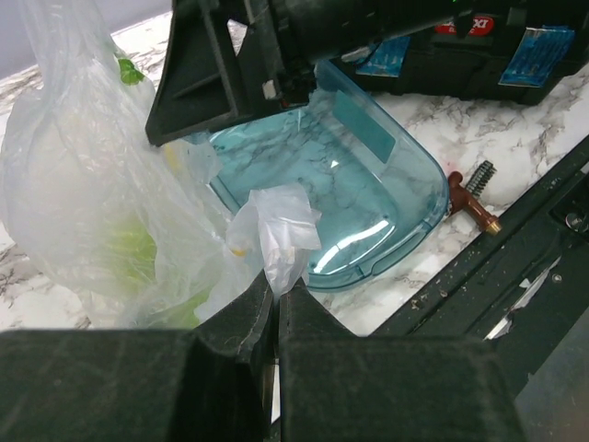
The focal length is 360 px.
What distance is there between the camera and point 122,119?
264mm

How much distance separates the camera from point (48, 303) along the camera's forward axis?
44.0cm

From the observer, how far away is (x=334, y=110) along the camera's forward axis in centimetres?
55.8

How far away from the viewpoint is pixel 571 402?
0.402m

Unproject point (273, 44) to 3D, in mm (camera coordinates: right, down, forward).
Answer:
(-13, -101, 201)

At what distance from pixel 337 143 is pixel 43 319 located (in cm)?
46.4

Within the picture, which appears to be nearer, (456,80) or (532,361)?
(532,361)

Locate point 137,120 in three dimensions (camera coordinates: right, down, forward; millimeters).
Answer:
(-118, -78, 266)

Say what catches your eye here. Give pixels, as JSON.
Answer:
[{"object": "film", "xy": [128, 253]}]

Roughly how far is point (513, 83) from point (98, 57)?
56.6 centimetres

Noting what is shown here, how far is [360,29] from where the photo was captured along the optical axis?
0.661ft

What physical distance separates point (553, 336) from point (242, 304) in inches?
19.15

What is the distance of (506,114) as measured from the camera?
610 mm

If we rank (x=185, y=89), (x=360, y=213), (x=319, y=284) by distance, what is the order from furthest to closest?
(x=360, y=213), (x=319, y=284), (x=185, y=89)

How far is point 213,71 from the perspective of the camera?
0.204 metres

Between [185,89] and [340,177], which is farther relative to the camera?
[340,177]

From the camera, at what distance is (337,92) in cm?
54.2

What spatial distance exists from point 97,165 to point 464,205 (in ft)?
1.466
